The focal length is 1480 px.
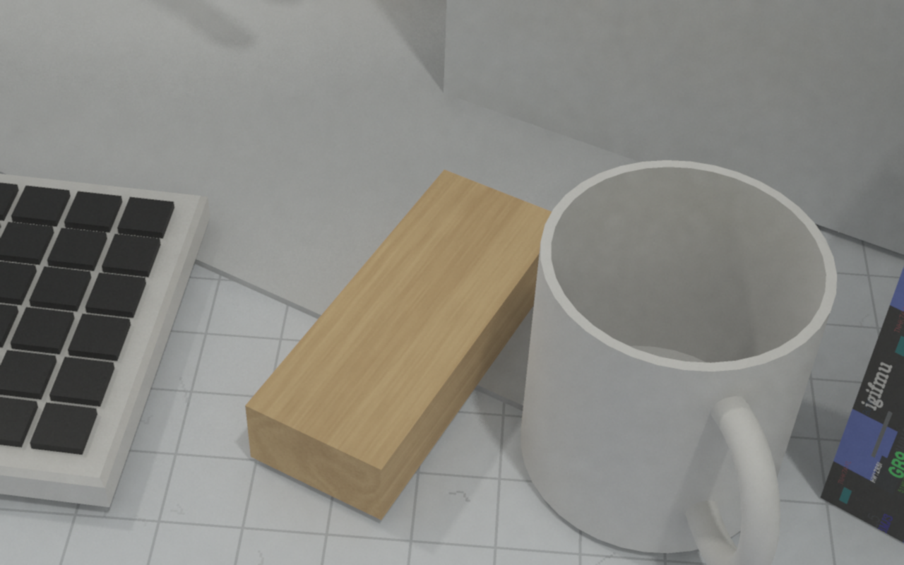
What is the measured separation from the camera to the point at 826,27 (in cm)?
49.5

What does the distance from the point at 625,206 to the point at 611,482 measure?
84mm

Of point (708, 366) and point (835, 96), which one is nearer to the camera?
point (708, 366)

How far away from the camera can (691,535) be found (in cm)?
44.3

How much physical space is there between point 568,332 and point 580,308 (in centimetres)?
7.3

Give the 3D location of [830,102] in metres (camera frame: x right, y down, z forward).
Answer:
(0.132, -0.063, 0.514)

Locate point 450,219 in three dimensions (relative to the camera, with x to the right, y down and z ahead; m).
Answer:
(-0.001, -0.022, 0.510)

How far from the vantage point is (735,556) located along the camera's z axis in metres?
0.397

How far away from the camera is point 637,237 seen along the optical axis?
0.463 m

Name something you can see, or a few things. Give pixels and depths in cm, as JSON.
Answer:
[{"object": "block", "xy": [401, 345], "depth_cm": 46.9}]

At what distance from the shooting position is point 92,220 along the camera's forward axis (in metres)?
0.516

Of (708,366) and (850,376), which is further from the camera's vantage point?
(850,376)

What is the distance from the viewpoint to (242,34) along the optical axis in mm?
621

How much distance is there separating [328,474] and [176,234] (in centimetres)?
11.6

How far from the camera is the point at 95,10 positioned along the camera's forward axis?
2.064 feet

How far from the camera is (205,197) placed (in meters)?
0.533

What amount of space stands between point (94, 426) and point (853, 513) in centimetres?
23.8

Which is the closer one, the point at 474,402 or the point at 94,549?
the point at 94,549
